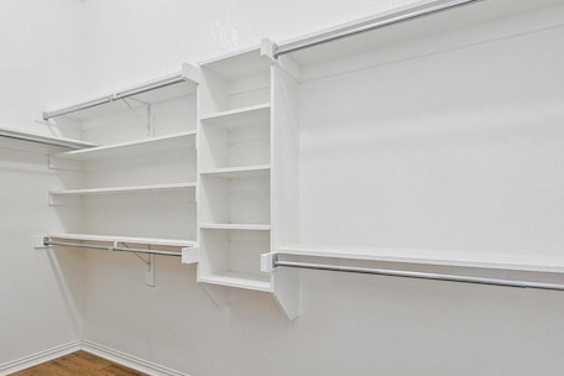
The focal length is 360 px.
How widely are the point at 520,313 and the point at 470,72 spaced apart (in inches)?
39.1

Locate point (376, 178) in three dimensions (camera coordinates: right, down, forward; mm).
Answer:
(442, -37, 1732)

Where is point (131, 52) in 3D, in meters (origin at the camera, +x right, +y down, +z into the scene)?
(-1.13, -1.00, 2.66)

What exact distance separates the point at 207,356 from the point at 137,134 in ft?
5.35

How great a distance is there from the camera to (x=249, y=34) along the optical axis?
2.15 metres

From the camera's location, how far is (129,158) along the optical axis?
102 inches

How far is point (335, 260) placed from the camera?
1735mm

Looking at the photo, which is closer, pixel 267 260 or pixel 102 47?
pixel 267 260

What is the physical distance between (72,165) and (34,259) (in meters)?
0.79

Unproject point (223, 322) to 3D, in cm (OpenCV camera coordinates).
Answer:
(-36, 82, 208)

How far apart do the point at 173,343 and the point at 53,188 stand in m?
1.54

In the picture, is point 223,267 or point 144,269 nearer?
point 223,267

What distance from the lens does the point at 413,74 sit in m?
1.68

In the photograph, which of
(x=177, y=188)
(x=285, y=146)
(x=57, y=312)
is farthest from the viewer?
(x=57, y=312)

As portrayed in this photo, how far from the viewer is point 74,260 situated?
2761 mm

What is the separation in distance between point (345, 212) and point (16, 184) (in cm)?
233

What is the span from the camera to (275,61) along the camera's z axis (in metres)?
1.71

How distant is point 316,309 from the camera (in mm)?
1805

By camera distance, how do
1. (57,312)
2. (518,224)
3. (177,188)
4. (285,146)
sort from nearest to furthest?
(518,224) < (285,146) < (177,188) < (57,312)

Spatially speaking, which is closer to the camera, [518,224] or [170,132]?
[518,224]

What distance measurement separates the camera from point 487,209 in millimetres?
1509

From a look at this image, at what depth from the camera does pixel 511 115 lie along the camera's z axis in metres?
1.50

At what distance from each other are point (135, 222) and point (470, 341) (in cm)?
215
